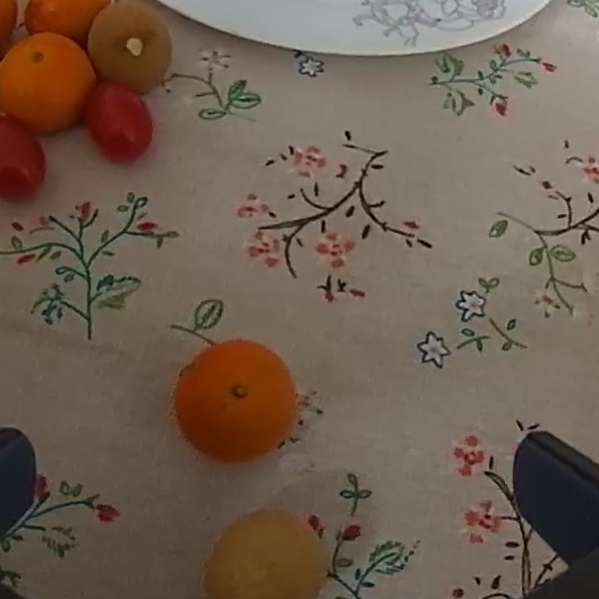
How must the yellow fruit at 264,569 translate in the camera frame (left/right, up/down, forward/back) to arrive where the orange at 235,401 is? Answer: Left 7 millimeters, up 36 millimeters, forward 15 millimeters
Would a 60 millimeters gap between the fingers be too small for the orange at 235,401? Write 1 for yes and 0 for no. Answer: 0
